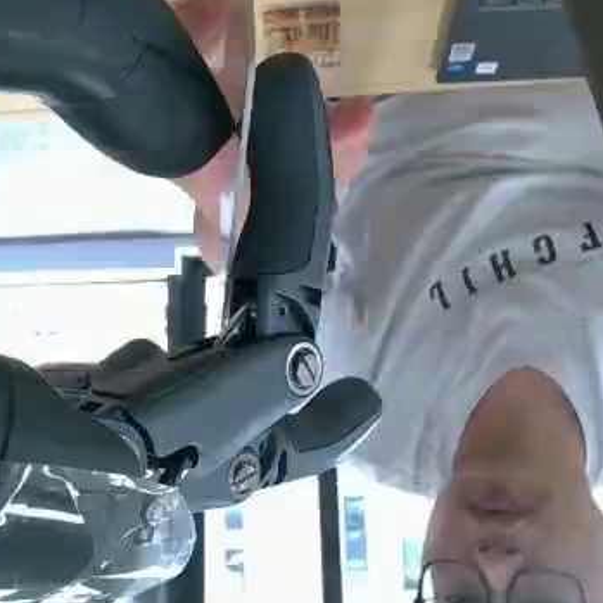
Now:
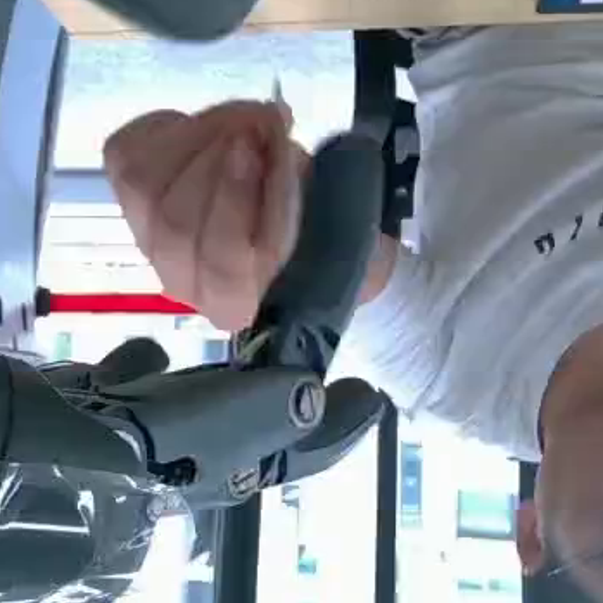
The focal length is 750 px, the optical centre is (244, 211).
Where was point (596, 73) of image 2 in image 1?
[497, 132]
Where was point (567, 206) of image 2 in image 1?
[479, 258]
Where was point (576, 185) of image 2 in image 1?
[486, 237]
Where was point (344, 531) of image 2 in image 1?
[290, 592]
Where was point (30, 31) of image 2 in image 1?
out of view
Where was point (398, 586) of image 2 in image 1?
out of view
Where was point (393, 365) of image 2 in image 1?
hidden
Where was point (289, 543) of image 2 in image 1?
out of view
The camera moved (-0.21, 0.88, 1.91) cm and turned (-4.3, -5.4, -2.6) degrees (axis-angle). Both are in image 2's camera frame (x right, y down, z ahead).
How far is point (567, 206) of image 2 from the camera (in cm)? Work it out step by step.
In image 1: (479, 258)
Lens distortion: small
Corrected for the turn = (479, 258) rotated by (4.3, 5.4, 2.6) degrees = (557, 215)
Disparity in x = 557 - 567 = -10 px
Pixels from centre = 557 - 244 = 313 px
Depth = (focal length * move right - pixels from centre * move ahead) / disparity = (750 * (-0.21) - 313 * 1.91) / (-10) = (-157.5 - 597.83) / (-10) = -755.33 / (-10) = 75.5 cm
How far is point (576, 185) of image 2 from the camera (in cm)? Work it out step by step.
In image 1: (486, 237)
Lens distortion: small
Corrected for the turn = (486, 237) rotated by (4.3, 5.4, 2.6) degrees = (566, 194)
Disparity in x = 566 - 576 = -10 px
Pixels from centre = 566 - 244 = 322 px
Depth = (focal length * move right - pixels from centre * move ahead) / disparity = (750 * (-0.21) - 322 * 1.91) / (-10) = (-157.5 - 615.02) / (-10) = -772.52 / (-10) = 77.3 cm
